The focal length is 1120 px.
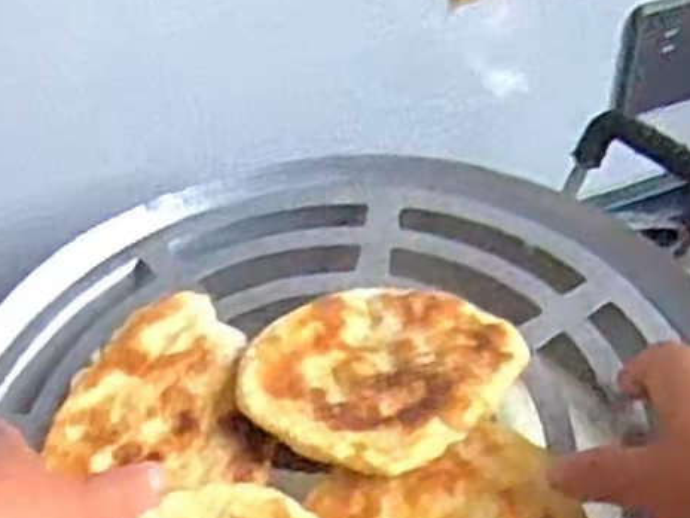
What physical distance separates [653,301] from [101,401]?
263 millimetres

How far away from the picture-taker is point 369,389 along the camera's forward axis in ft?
1.570

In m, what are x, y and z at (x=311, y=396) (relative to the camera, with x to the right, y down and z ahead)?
(-0.014, 0.059, 0.478)

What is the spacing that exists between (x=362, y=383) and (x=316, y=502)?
0.185 feet

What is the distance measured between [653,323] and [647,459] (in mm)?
139

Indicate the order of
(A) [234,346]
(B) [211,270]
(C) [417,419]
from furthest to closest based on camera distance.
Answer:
(B) [211,270] > (A) [234,346] > (C) [417,419]

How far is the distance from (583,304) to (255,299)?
16.0cm

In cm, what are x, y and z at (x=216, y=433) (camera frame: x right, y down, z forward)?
(-5.6, 7.6, 48.5)

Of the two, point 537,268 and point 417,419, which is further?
point 537,268

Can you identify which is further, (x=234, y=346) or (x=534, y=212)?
(x=534, y=212)

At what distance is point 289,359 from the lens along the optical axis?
497 millimetres

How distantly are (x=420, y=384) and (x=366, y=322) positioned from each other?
54mm

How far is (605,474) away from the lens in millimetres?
410

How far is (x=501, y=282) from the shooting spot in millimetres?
543

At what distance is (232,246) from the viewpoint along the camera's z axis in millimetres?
579

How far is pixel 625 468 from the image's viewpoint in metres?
0.403

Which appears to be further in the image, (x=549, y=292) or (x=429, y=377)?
(x=549, y=292)

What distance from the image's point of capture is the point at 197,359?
0.514 m

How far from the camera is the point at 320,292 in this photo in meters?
0.545

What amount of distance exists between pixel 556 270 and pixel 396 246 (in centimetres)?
8.1

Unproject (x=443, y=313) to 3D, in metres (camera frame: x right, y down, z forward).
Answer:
(0.046, 0.025, 0.518)

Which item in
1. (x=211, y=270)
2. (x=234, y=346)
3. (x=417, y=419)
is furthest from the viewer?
(x=211, y=270)

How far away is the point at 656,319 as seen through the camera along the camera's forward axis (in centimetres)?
52.5
